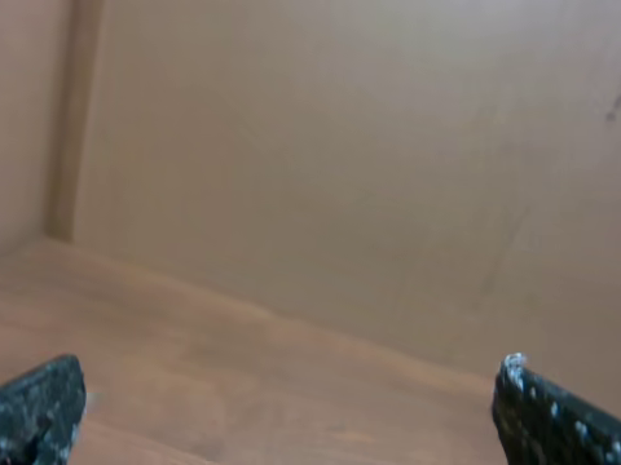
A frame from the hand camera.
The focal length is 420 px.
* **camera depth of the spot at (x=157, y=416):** 0.522 meters
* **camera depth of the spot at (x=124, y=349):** 0.612 meters
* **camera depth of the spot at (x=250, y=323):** 0.768 meters
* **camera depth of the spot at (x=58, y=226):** 0.840 meters
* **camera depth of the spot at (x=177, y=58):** 0.715 meters
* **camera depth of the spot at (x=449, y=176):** 0.731 meters
